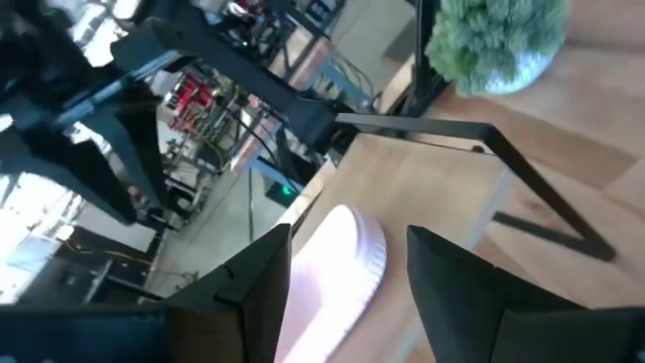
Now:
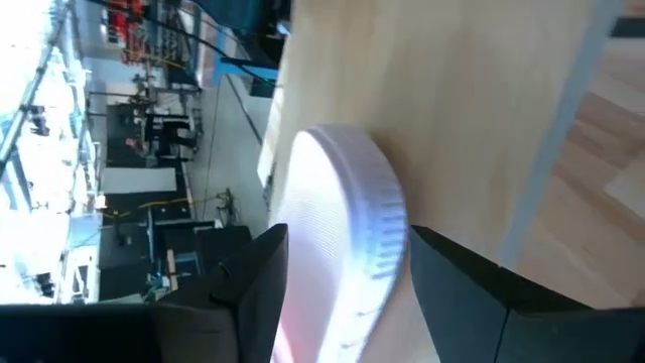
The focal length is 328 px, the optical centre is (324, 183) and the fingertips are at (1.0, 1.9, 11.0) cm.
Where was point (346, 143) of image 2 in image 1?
[366, 220]
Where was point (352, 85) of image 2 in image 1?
[376, 194]
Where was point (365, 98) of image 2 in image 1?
[382, 203]
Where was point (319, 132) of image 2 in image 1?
[353, 210]
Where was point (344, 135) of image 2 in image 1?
[366, 216]
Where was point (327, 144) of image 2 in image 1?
[354, 215]
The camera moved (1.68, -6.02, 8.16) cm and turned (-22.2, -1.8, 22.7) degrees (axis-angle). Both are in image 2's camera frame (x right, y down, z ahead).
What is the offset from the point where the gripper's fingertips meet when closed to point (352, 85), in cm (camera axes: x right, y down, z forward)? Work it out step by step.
Match in image 1: (376, 194)
Lens distortion: small
Without the rotation = (376, 194) rotated by (22.2, 1.8, -22.7) degrees = (365, 39)
Parallax in y = 39 - 85 = -46 px
Pixels from centre = 39 - 183 = -144 px
Depth = (focal length × move down - pixels from centre × move ahead) / parallax = (328 × (-6.02) - (-144) × 8.16) / (-46) = (-1974.56 - (-1175.04)) / (-46) = -799.52 / (-46) = 17.4 cm
Right of the camera = (x - centre x) × depth / focal length = (352 - 324) × 17.4 / 328 = 1.5 cm
Down from the camera = (y - centre y) × depth / focal length = (85 - 183) × 17.4 / 328 = -5.2 cm
Offset = (right, down, depth) - fingertips = (1.5, -5.2, 17.4) - (1.0, 1.9, 11.0) = (0.5, -7.1, 6.4) cm
Between the fingers? no
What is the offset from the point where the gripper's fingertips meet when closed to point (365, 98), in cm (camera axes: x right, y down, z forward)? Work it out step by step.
Match in image 1: (382, 203)
Lens distortion: small
Without the rotation = (382, 203) rotated by (22.2, 1.8, -22.7) degrees = (374, 46)
Parallax in y = 46 - 98 = -52 px
Pixels from centre = 46 - 183 = -137 px
Depth = (focal length × move down - pixels from centre × move ahead) / parallax = (328 × (-6.02) - (-137) × 8.16) / (-52) = (-1974.56 - (-1117.92)) / (-52) = -856.64 / (-52) = 16.5 cm
Right of the camera = (x - centre x) × depth / focal length = (365 - 324) × 16.5 / 328 = 2.1 cm
Down from the camera = (y - centre y) × depth / focal length = (98 - 183) × 16.5 / 328 = -4.3 cm
Offset = (right, down, depth) - fingertips = (2.1, -4.3, 16.5) - (1.0, 1.9, 11.0) = (1.1, -6.2, 5.5) cm
Between the fingers? no
